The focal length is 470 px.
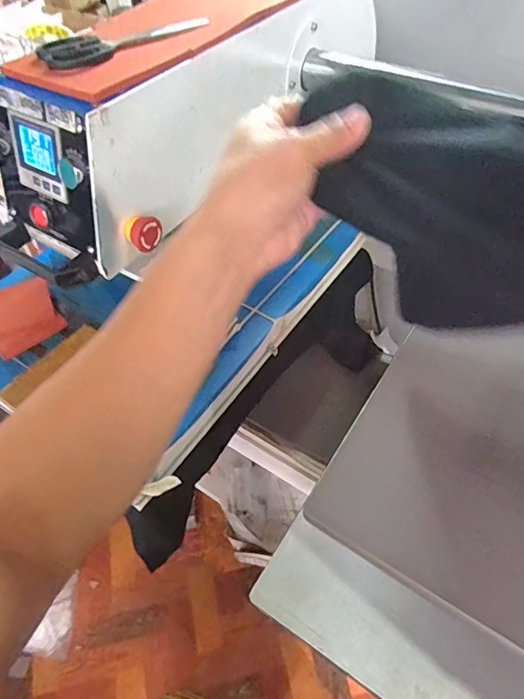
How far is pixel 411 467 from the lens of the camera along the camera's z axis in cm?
61.2

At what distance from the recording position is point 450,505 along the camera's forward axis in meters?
0.586

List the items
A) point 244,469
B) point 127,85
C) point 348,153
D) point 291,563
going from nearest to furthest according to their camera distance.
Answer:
point 348,153, point 127,85, point 291,563, point 244,469

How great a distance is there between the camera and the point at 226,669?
48.53 inches

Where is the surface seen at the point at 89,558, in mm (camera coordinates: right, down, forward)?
(-507, 614, 1366)

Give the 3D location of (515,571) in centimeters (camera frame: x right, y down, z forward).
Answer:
(29.0, 25.5, 53.4)

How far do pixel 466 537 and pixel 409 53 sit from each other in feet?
2.951

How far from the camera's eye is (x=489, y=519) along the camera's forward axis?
1.876ft

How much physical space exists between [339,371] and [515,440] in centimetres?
27.6

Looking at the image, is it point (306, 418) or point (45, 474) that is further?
point (306, 418)

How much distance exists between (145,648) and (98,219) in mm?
1267

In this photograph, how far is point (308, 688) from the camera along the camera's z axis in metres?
1.188

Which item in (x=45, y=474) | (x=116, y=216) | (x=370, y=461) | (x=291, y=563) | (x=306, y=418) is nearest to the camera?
(x=45, y=474)

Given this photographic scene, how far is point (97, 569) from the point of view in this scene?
137.3 centimetres

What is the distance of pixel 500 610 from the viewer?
51.1 centimetres

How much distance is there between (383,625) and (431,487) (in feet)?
0.594

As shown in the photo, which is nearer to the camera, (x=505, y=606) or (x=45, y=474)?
(x=45, y=474)

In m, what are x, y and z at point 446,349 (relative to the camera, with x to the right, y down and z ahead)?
(0.271, 0.001, 0.684)

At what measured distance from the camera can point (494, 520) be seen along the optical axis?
1.871 ft

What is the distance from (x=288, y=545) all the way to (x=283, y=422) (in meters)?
0.214

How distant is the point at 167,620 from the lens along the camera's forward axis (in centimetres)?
132.0

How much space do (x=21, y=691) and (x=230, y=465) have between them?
0.812 m

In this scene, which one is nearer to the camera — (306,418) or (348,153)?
(348,153)
